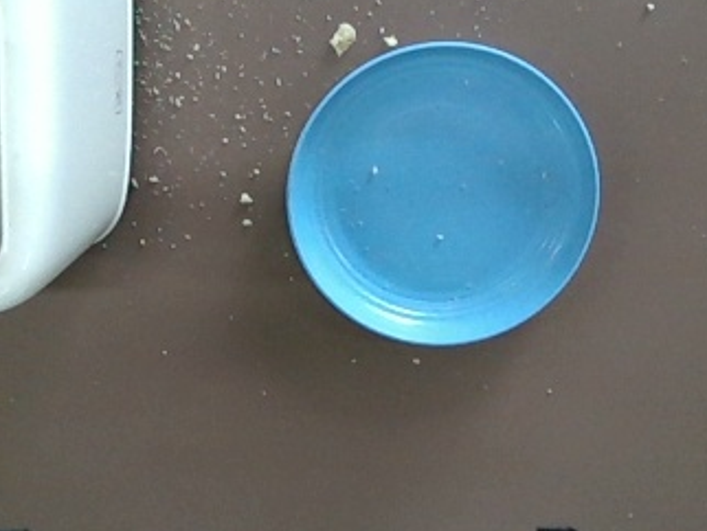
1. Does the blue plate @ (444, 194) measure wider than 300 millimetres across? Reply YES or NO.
NO
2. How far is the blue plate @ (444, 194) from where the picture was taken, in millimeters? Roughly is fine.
559 millimetres
